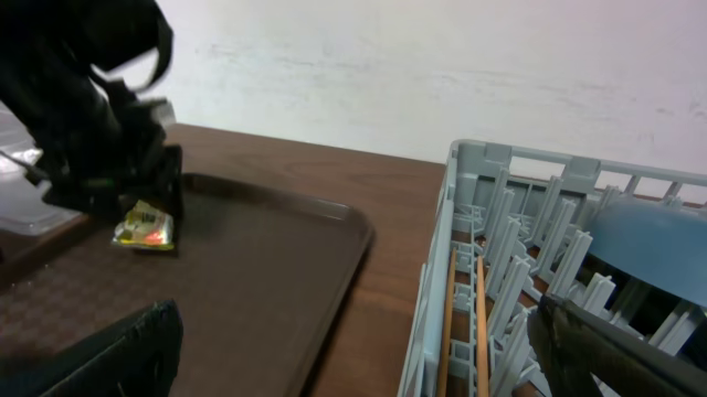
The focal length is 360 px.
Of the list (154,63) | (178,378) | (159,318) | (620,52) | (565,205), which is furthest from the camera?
(154,63)

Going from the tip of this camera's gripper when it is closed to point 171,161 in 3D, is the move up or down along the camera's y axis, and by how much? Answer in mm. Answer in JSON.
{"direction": "up", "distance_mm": 69}

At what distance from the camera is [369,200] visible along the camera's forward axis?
0.487 m

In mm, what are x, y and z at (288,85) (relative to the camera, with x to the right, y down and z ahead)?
(-104, -189, 605)

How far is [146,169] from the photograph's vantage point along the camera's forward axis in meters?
0.315

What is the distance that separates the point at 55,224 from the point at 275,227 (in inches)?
9.46

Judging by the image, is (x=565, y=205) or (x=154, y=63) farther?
(x=154, y=63)

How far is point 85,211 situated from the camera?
1.087ft

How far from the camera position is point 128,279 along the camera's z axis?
0.330 m

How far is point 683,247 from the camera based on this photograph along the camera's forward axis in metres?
0.231

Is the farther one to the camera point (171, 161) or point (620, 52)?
point (620, 52)

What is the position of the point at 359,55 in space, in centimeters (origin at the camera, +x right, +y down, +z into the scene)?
(1.4, -21.9, 55.4)

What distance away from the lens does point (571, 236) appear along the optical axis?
0.401 meters

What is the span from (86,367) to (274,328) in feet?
0.798

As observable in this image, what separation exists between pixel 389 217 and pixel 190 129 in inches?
17.31

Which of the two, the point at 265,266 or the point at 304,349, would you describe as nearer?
the point at 304,349

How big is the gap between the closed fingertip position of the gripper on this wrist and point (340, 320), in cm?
22.6

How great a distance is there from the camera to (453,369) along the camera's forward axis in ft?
0.856

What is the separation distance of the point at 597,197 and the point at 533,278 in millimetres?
137

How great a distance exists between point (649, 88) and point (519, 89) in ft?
0.528

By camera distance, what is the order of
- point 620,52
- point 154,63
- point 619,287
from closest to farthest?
point 619,287 → point 620,52 → point 154,63

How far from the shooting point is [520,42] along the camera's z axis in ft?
1.612

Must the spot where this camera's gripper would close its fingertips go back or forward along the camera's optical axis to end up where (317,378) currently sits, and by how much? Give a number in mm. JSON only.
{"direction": "forward", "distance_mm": 166}

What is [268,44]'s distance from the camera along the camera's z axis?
582mm

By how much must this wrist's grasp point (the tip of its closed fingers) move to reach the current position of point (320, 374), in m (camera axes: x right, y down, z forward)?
(-0.021, 0.097, 0.169)

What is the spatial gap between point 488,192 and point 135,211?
40.7 centimetres

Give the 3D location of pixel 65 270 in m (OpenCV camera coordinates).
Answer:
(-0.269, 0.070, 0.335)
